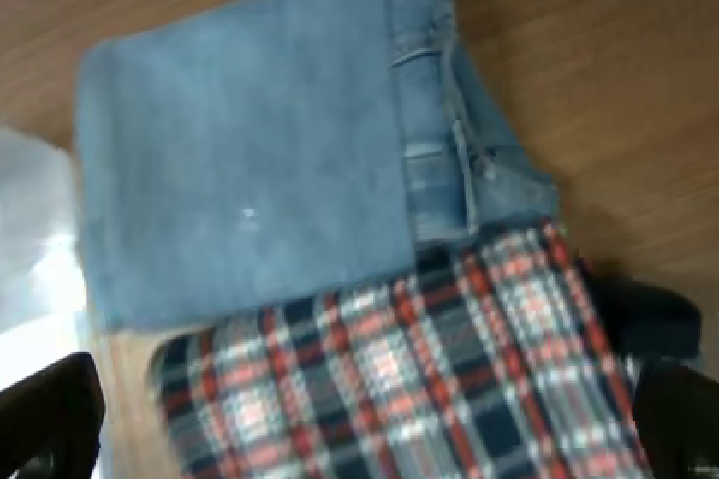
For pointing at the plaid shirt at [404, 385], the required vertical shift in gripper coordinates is down.
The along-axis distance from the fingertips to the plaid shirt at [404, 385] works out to 0.120 m.
